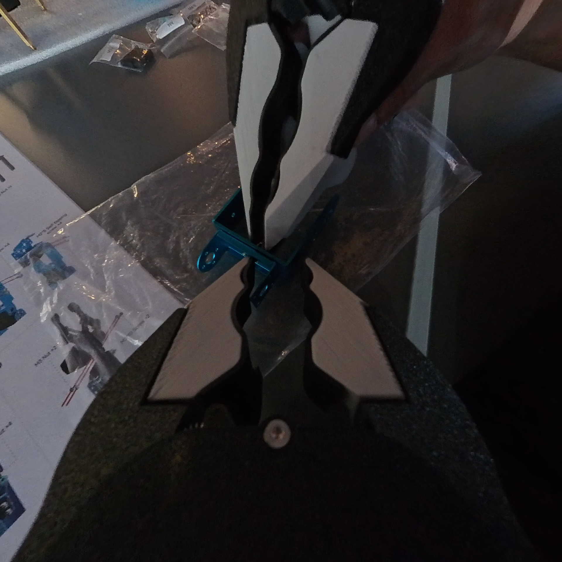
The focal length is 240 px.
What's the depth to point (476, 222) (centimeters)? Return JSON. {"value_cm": 16.6}
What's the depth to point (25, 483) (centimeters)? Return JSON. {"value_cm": 12.6}
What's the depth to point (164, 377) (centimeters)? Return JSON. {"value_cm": 6.7}
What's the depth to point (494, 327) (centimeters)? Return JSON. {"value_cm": 14.3}
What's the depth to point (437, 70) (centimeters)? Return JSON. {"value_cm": 11.1}
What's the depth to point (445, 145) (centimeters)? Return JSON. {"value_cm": 18.9}
